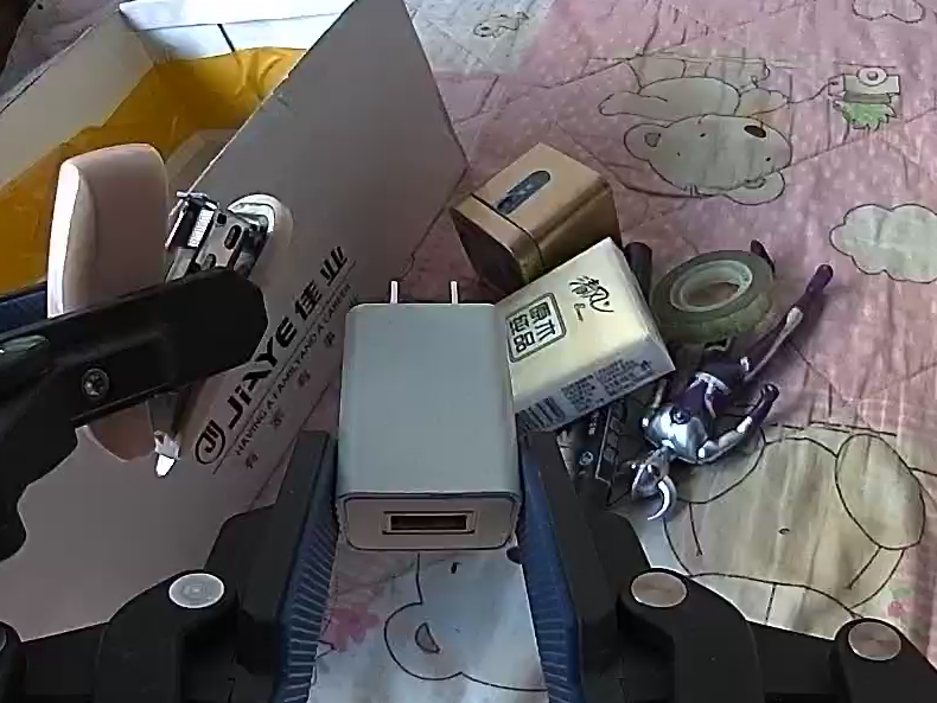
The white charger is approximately 1.1 inches in width.
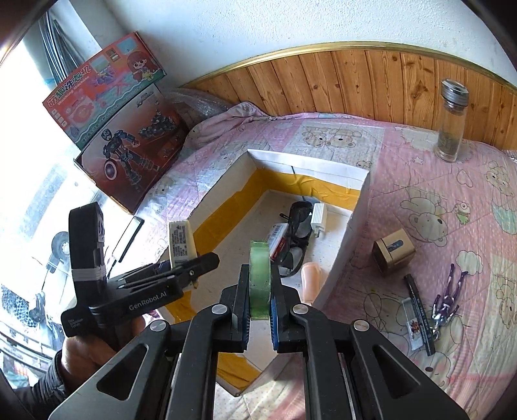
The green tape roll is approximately 0.4 inches in width.
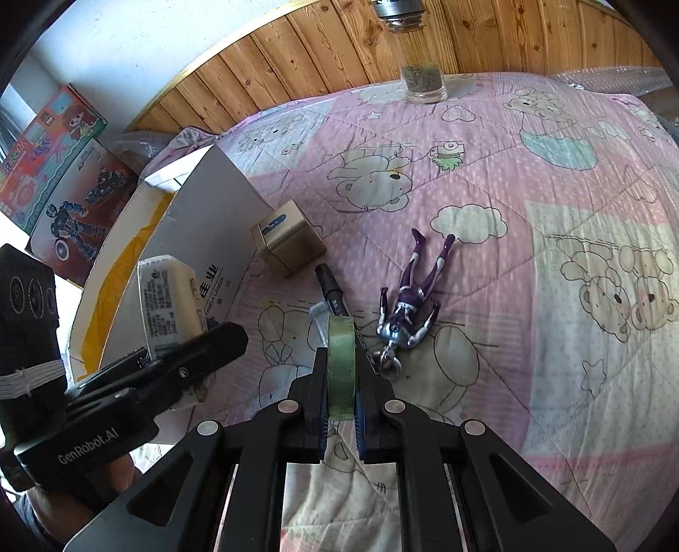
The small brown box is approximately 2.0 inches in width.
